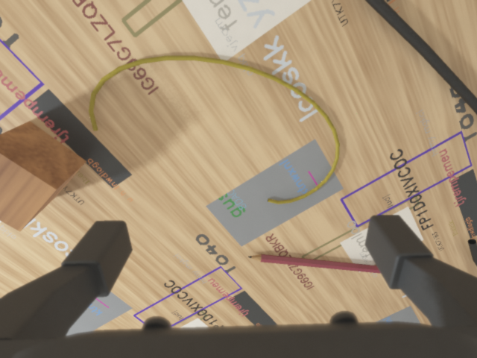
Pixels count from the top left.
[request] Compute the up-down displacement of the pencil from the gripper's pointing axis in the gripper's frame. (in centimeters) Answer in JSON. Positive means down.
[reply] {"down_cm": 12.7}
[request] Do we move right or left to line up with the pencil? Answer in JSON.
[reply] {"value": "right"}
[request] Give me the range from the camera to the pencil. (in centimeters) Answer in JSON.
[reply] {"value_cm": 27.5}
[request] How far to the side of the end effector does the spot at [17, 165] lie? (in centimeters) Answer in JSON. Use signs: + is left.
[reply] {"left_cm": 13.5}
[request] Estimate the distance from the camera to the block. (in centimeters) Answer in JSON.
[reply] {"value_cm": 17.3}
[request] Along the gripper's forward direction, how far do the fingertips have left to the spot at [17, 165]? (in centimeters) Answer in JSON.
[reply] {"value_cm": 7.4}
[request] Robot, how far forward along the gripper's pointing direction is the spot at [290, 220] from your fingertips? (in centimeters) Answer in JSON.
[reply] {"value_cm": 12.8}
